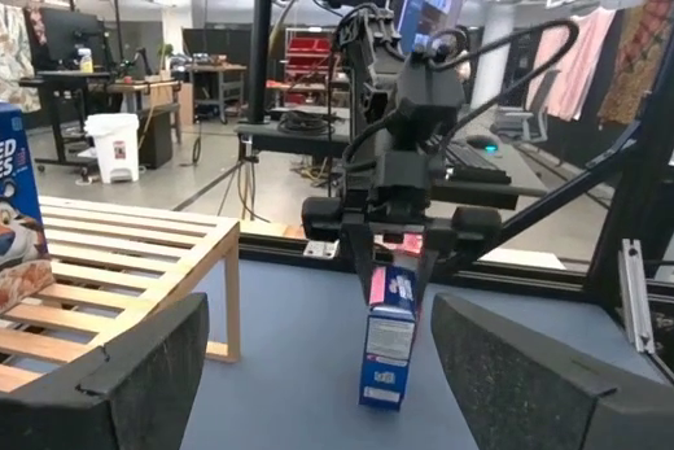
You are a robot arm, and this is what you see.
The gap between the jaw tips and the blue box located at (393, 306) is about 26.5 centimeters.
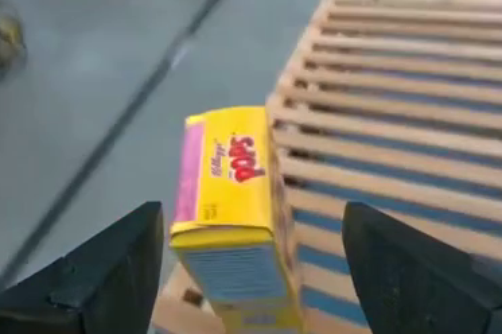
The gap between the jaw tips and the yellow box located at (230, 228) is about 6.1 centimeters.
